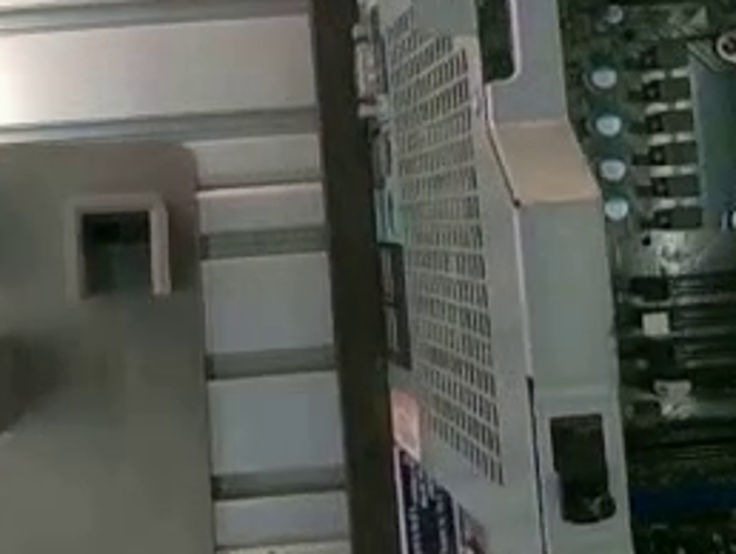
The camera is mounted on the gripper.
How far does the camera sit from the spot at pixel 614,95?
37.1 centimetres
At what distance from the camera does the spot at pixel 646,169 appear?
37.3 centimetres
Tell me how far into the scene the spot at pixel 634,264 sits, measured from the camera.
37.5 centimetres
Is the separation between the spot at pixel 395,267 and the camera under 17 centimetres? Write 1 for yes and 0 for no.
0
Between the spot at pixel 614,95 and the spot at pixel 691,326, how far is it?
7.7 centimetres
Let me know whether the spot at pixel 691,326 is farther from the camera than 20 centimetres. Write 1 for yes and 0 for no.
1
